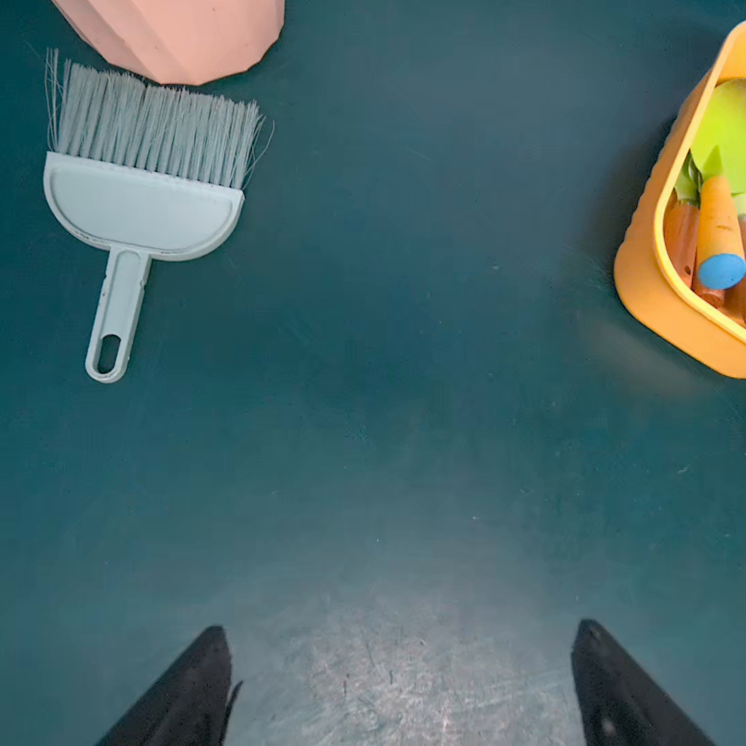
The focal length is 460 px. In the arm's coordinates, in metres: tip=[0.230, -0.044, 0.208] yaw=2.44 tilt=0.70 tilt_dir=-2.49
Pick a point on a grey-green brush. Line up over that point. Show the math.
Grey-green brush: pixel (141, 210)
Where the gripper would land: (346, 516)
Error right in the picture: about -0.133 m
Error up in the picture: about 0.178 m
Picture right, in the arm's axes = (cos(yaw), sin(yaw)) = (cos(2.44), sin(2.44)) = (-0.764, 0.645)
Picture up, in the arm's axes = (-sin(yaw), cos(yaw)) = (-0.645, -0.764)
Move = error right * picture right + error up * picture up = -0.133 * (-0.764, 0.645) + 0.178 * (-0.645, -0.764) = (-0.013, -0.222) m
Target = tip + move = (0.230, -0.044) + (-0.013, -0.222) = (0.217, -0.266) m
Length of the move = sqrt((-0.013)^2 + (-0.222)^2) = 0.222 m
Lined up before moving (within 0.02 m)? 0.222 >= 0.02, so no
